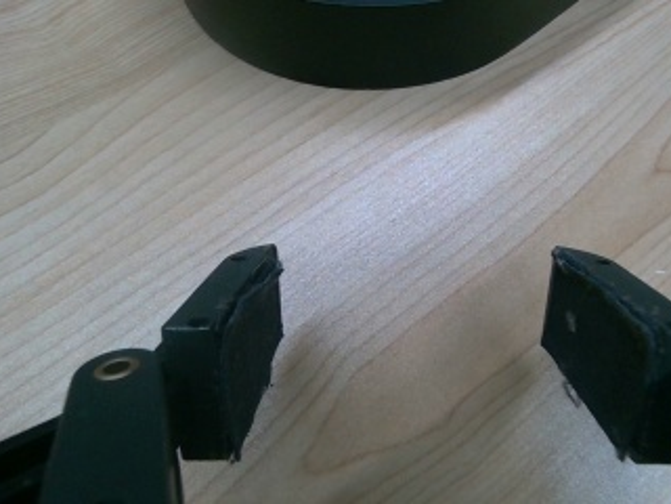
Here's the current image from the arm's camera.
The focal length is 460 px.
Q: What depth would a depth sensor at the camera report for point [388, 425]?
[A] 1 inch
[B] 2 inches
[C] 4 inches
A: C
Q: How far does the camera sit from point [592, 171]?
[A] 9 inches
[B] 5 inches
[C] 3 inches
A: B
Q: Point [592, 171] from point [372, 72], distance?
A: 3 inches
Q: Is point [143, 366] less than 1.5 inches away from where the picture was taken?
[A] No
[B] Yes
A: A
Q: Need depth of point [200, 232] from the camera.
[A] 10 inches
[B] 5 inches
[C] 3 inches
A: B
